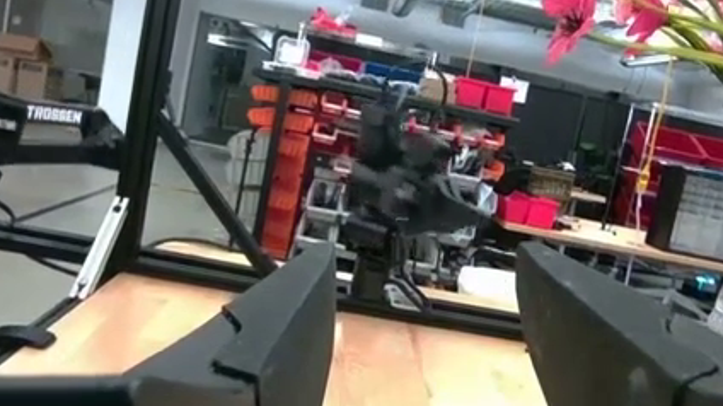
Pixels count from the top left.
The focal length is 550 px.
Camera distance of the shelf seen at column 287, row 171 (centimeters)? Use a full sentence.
Seen from the camera, the shelf seen at column 287, row 171 lies at a depth of 258 cm.
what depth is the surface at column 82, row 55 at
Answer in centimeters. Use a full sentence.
The camera is separated from the surface at column 82, row 55 by 514 cm.
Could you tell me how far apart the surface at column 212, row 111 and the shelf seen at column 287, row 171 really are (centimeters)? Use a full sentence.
Measured point to point, the surface at column 212, row 111 and the shelf seen at column 287, row 171 are 267 cm apart.
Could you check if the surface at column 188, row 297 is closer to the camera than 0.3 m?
no
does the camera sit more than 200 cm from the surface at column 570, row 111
yes
